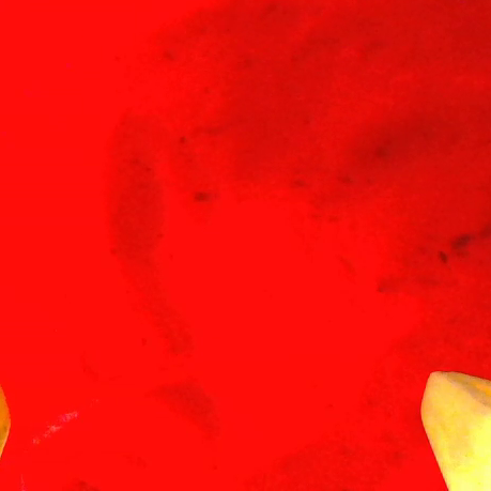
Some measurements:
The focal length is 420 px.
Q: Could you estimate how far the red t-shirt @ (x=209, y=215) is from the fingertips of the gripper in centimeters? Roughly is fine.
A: 7 centimetres
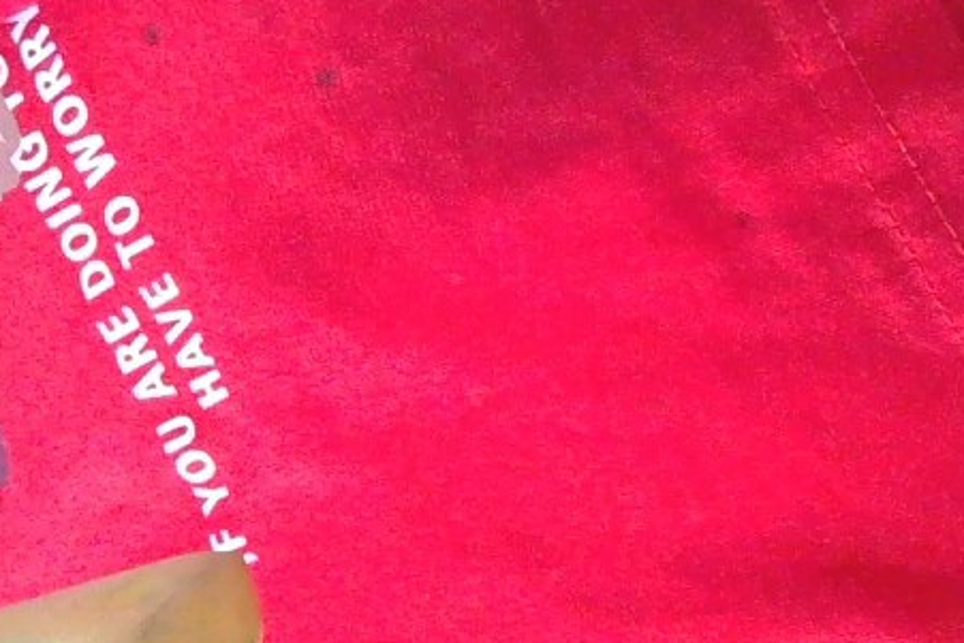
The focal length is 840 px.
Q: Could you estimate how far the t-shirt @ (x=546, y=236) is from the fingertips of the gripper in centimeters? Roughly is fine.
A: 6 centimetres
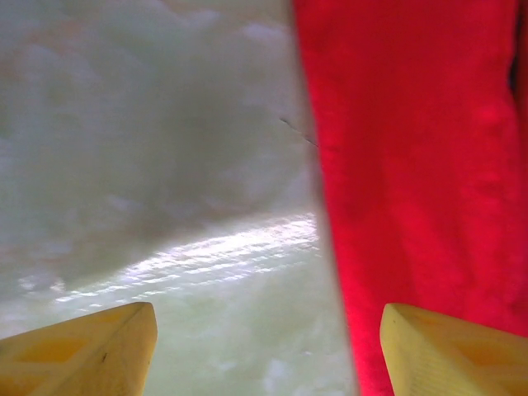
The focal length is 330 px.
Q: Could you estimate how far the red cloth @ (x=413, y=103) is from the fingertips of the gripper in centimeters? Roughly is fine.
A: 10 centimetres
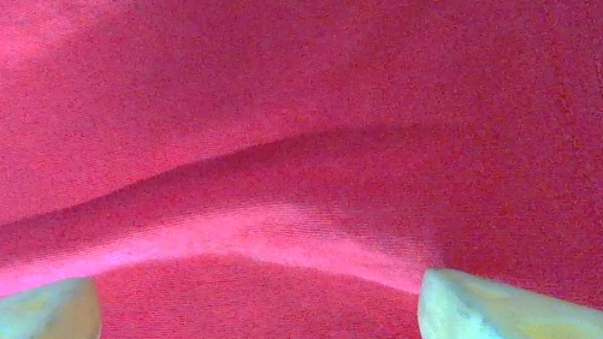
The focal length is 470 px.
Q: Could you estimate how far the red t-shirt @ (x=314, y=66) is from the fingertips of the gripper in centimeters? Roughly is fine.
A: 5 centimetres
